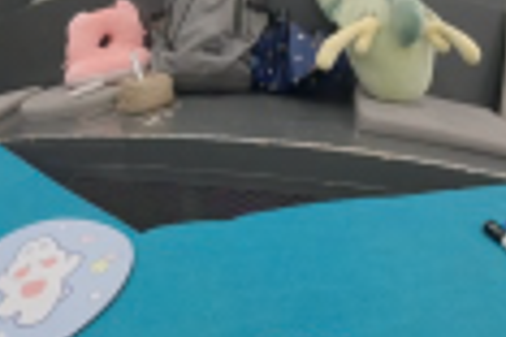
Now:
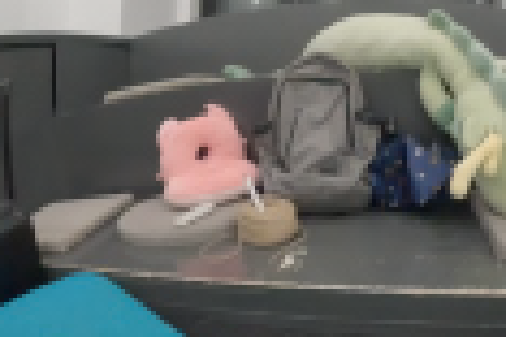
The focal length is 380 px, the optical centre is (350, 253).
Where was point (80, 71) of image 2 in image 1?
out of view
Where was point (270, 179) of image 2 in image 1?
[157, 59]
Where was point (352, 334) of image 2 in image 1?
[204, 187]
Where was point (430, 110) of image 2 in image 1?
[321, 3]
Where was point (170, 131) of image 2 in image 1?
[80, 22]
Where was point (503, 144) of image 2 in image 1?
[379, 26]
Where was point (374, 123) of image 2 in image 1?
[262, 10]
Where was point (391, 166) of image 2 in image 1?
[273, 50]
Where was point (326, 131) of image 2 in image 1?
[215, 16]
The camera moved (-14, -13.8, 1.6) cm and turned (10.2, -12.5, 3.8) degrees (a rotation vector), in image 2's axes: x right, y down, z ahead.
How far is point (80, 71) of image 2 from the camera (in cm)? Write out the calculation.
In image 1: out of view, so can't triangulate
Depth by eye ≈ 122.1 cm
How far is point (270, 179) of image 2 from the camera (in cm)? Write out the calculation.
In image 1: (157, 59)
Lens distortion: too large to triangulate
Depth by eye ≈ 100.0 cm
